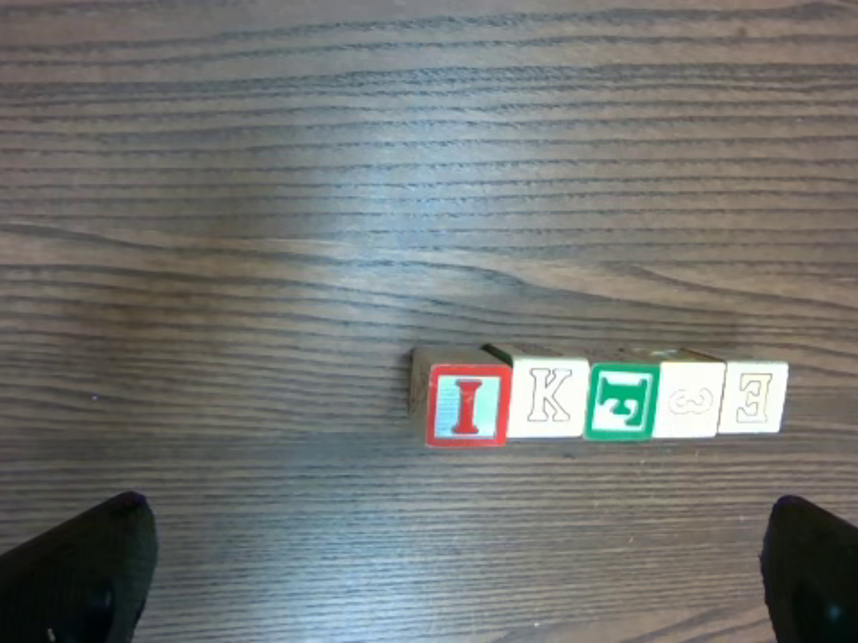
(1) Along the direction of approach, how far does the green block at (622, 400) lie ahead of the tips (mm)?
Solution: ~112 mm
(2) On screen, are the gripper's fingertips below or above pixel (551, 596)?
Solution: Above
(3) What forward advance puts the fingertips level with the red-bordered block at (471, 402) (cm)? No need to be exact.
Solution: ~10 cm
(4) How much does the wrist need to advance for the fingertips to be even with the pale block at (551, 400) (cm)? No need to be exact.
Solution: ~11 cm
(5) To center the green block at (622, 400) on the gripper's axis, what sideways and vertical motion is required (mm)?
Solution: Right by 65 mm and down by 50 mm
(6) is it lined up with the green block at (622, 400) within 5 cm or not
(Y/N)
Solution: N
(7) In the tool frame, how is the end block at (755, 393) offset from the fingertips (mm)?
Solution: Right by 123 mm, down by 56 mm and forward by 126 mm
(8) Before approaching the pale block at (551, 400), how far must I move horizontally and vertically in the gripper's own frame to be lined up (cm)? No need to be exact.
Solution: Right by 4 cm and down by 5 cm
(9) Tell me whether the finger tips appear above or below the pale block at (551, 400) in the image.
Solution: Below
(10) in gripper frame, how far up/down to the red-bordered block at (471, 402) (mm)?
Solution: Down by 42 mm
